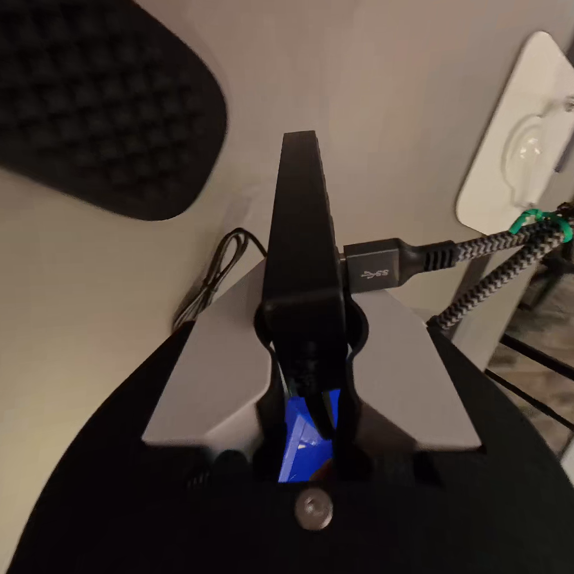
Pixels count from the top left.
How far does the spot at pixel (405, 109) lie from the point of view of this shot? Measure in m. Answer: 0.317
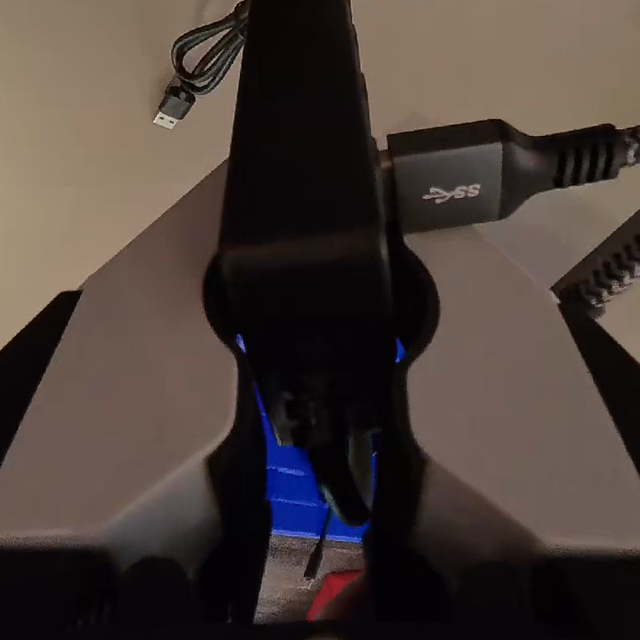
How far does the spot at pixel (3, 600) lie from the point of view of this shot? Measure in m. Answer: 0.062
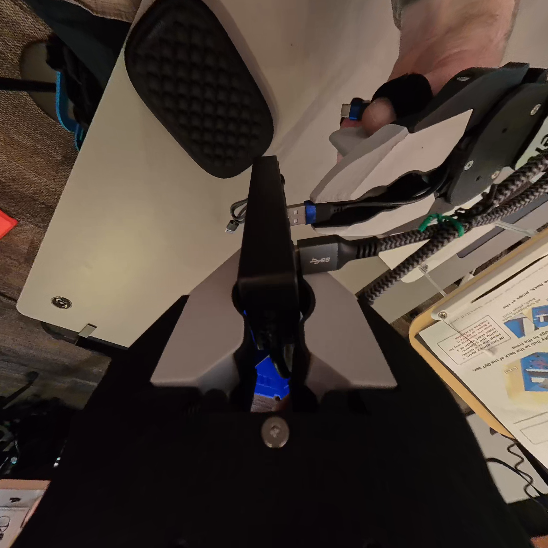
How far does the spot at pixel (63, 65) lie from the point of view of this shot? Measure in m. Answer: 0.533
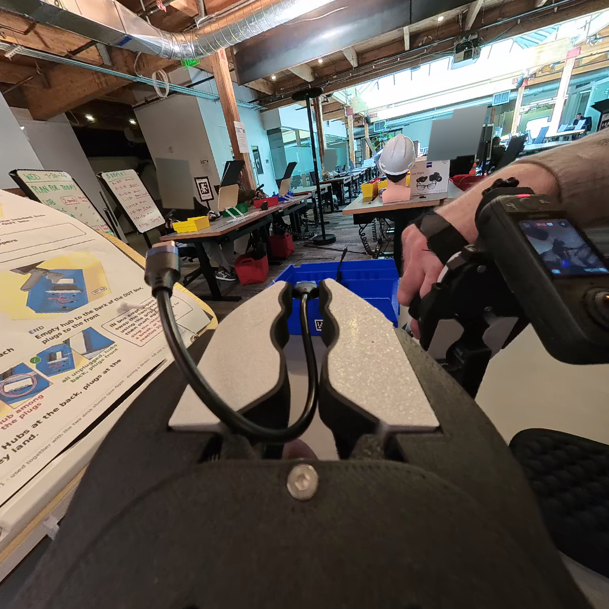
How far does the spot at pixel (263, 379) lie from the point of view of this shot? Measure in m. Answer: 0.074
